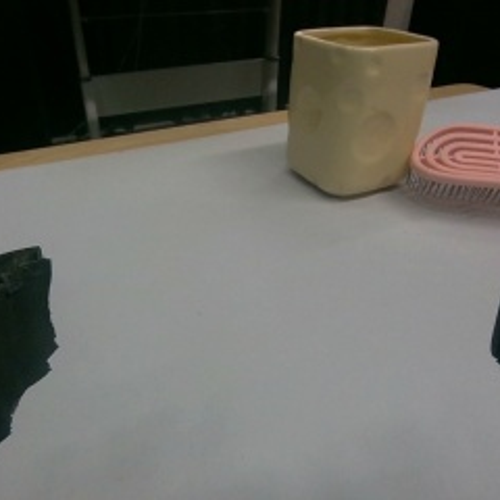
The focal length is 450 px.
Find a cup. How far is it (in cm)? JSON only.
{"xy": [363, 69], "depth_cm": 29.3}
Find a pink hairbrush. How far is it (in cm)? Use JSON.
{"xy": [488, 167], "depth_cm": 32.0}
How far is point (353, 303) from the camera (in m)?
0.25
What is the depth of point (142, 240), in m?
0.30
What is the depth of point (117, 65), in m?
1.73
